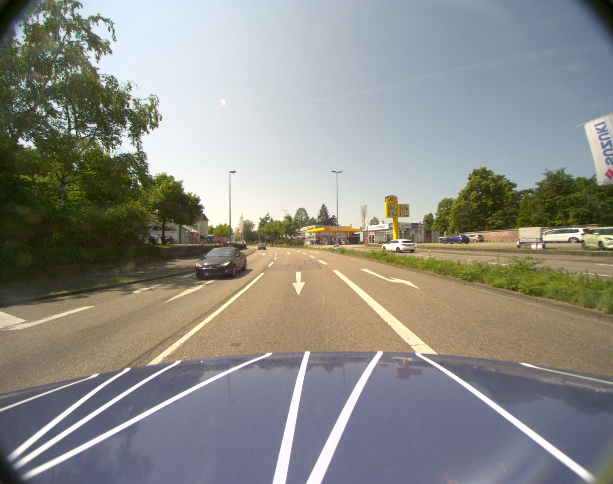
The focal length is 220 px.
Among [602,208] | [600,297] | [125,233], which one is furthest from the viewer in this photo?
[602,208]

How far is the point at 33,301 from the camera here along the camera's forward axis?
6.52 metres

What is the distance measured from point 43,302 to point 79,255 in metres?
6.28

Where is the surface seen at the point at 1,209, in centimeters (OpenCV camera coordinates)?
(-1140, -130, 802)

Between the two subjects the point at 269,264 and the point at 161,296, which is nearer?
the point at 161,296

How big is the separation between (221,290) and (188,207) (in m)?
20.5

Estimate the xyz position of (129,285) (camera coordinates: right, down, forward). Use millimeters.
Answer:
(-7328, 1682, 8874)

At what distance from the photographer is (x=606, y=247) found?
12.6m

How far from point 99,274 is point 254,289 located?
1031 cm

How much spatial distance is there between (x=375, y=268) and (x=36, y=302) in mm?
13289

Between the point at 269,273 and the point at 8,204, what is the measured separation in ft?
33.6

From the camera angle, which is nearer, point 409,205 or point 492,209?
point 409,205

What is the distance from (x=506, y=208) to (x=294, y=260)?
6686 centimetres

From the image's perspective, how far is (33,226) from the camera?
32.3 feet

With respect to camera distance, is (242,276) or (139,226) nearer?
(242,276)

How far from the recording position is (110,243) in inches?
540

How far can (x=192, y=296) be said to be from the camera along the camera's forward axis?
7.11m

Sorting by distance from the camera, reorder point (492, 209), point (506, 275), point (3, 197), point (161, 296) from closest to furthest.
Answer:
point (506, 275) < point (161, 296) < point (3, 197) < point (492, 209)

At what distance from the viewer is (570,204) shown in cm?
3261

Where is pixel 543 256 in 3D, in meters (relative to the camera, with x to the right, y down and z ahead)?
(15.90, 0.84, 14.51)

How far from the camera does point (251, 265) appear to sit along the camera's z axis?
53.1 ft

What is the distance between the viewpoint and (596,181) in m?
12.0

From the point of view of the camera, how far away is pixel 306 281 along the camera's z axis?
357 inches
